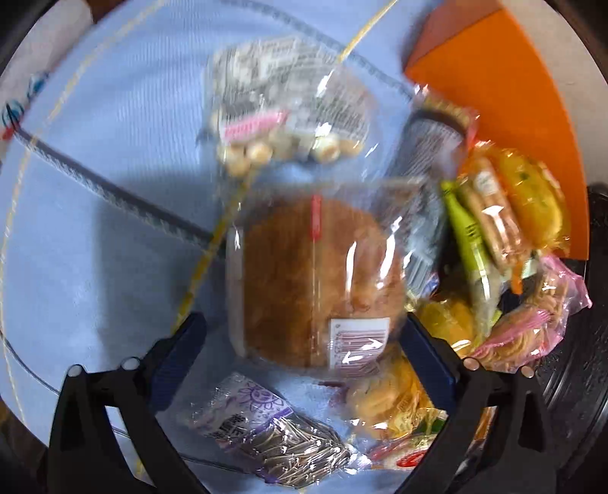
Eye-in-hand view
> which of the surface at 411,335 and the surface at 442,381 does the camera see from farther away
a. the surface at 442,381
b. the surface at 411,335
b.
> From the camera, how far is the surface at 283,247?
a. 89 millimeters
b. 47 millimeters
a.
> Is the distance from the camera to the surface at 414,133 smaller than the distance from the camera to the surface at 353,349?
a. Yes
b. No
b.
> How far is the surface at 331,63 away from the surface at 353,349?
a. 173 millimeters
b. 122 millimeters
b.
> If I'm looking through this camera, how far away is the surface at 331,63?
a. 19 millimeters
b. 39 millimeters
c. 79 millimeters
c.
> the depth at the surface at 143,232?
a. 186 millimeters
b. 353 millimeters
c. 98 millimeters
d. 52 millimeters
c.
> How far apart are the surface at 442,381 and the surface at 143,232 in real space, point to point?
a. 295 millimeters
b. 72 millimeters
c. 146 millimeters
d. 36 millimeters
c.
